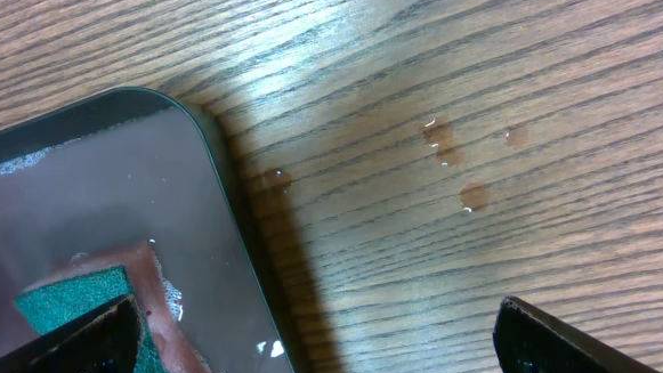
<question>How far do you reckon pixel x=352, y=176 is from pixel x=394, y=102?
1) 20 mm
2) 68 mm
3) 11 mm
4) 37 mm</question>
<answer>4</answer>
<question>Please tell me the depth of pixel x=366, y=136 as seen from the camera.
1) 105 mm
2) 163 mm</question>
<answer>2</answer>
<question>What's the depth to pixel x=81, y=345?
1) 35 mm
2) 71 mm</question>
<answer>2</answer>
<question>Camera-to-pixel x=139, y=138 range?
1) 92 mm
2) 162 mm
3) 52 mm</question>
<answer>2</answer>
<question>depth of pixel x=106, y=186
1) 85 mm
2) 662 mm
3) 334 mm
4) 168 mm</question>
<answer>4</answer>
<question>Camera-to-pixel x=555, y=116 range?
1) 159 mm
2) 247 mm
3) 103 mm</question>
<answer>1</answer>
